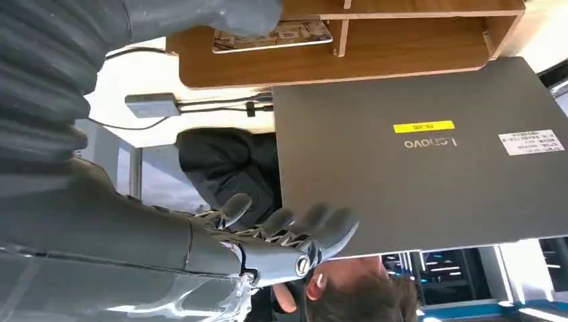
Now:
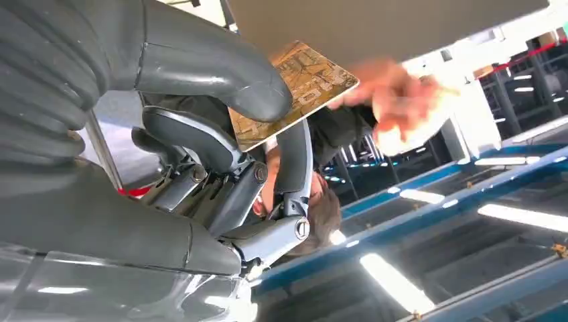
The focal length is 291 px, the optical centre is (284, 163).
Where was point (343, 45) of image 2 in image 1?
[385, 206]
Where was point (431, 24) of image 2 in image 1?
[490, 207]
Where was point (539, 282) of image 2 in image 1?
out of view
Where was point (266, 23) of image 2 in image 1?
[308, 161]
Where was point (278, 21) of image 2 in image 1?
[321, 162]
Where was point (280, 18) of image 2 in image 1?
[324, 159]
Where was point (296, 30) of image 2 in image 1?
[337, 176]
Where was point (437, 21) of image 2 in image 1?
[499, 205]
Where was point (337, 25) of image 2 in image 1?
[383, 181]
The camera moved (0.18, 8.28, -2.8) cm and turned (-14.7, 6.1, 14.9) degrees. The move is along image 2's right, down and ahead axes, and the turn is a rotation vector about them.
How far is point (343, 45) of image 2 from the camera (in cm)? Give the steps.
Match in image 1: (385, 206)
Lens distortion: small
With the camera's turn undone = (385, 206) rotated by (14.7, -6.1, -14.9) degrees = (350, 109)
Disparity in y = 109 − 45 = 64 px
Pixels from centre = 109 − 163 = -54 px
Depth = (focal length × move down − pixels from centre × move ahead) ÷ disparity = (291 × 8.28 − (-54) × (-2.8)) ÷ 64 = (2409.48 − 151.2) ÷ 64 = 2258.28 ÷ 64 = 35.3 cm
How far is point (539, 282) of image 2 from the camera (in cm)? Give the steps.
Match in image 1: out of view, so can't triangulate
Depth by eye ≈ 221.0 cm
